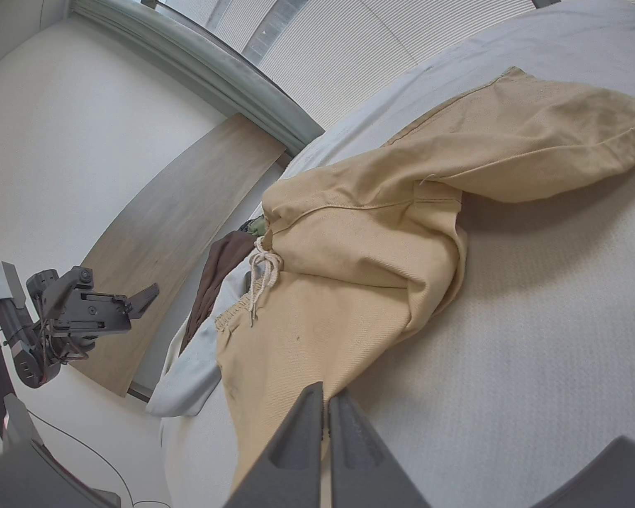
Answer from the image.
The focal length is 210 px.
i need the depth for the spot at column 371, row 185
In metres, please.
0.128 metres.

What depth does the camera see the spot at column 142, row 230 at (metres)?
0.737 metres.

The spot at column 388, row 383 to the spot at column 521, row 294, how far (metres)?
0.083 metres.

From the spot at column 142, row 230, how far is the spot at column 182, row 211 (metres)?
0.190 metres.

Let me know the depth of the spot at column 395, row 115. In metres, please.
0.370 metres.

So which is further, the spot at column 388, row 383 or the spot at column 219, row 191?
The spot at column 219, row 191.

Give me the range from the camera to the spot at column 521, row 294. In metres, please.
0.075 metres.

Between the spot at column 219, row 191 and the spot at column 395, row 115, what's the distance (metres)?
0.879 metres.

